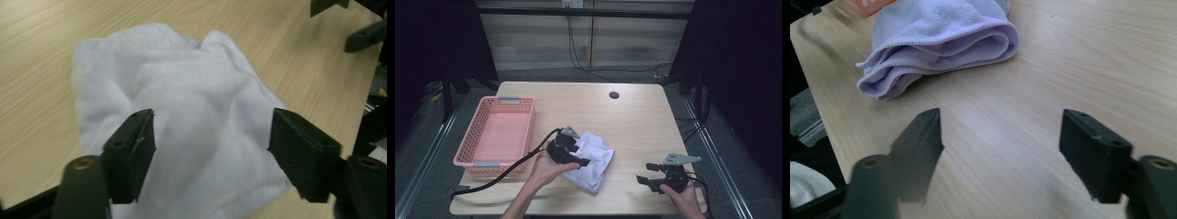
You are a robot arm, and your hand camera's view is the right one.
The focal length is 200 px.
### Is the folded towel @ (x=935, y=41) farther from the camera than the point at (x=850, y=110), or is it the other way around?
the point at (x=850, y=110)

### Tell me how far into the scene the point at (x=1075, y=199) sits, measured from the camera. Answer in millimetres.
126 mm

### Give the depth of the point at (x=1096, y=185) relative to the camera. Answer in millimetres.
70 mm

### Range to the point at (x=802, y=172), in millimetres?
265 mm

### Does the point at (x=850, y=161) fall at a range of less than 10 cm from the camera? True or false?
false

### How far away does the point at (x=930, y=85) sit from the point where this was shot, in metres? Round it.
0.22 m

